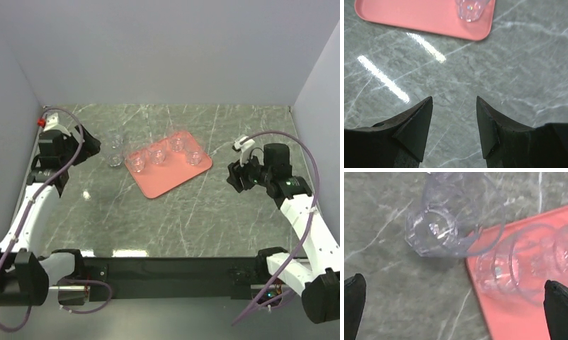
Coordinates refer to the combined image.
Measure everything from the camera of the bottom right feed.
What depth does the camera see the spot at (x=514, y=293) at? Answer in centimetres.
39.4 centimetres.
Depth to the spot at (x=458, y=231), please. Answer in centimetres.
37.4 centimetres.
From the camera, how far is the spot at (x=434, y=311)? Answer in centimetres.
34.9 centimetres.
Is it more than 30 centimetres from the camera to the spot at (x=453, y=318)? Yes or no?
Yes.
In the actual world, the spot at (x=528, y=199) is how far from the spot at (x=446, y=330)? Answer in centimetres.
20.7 centimetres.
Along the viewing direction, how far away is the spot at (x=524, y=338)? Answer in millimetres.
391 millimetres.
